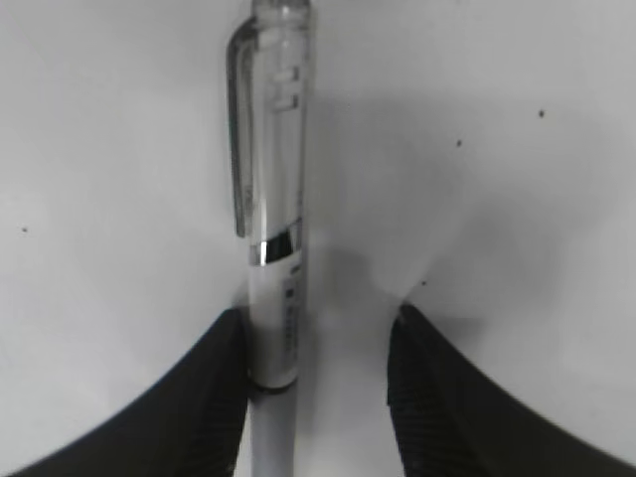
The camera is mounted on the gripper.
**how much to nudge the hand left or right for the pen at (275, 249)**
0.3 inches left

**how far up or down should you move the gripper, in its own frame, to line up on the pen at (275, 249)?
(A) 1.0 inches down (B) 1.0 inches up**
B

